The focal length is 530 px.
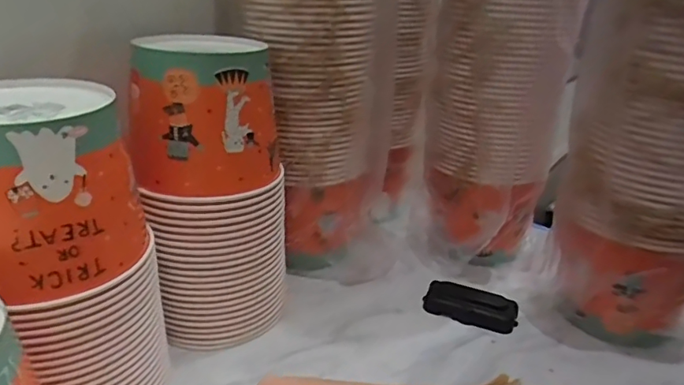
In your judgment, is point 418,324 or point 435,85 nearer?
point 418,324

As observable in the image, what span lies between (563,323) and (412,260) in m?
0.213

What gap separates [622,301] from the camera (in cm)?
55.8

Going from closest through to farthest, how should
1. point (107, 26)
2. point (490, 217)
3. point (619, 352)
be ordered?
point (107, 26)
point (619, 352)
point (490, 217)

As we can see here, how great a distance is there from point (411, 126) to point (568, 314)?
334 mm

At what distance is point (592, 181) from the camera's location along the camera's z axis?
1.851ft

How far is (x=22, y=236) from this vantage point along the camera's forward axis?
0.368m

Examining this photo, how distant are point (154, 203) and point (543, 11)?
1.496ft

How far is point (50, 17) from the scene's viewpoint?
48.4 centimetres

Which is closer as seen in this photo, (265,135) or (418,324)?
(265,135)

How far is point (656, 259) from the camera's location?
1.708 feet

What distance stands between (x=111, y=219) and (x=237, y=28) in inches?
11.48

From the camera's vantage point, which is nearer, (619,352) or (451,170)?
(619,352)

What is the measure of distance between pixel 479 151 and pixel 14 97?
0.499m

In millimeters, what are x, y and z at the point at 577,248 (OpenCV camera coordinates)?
(258, 61, 576)

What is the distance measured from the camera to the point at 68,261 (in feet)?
1.272

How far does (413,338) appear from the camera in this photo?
59.9 centimetres

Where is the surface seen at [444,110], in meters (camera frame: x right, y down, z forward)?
(0.132, -0.107, 0.681)

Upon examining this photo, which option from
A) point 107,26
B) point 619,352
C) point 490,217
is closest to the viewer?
point 107,26

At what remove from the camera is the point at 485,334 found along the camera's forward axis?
1.970 ft

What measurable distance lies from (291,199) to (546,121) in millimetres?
455

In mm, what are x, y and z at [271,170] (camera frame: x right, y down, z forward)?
(-72, -23, 536)

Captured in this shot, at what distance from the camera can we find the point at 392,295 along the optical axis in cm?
66.3
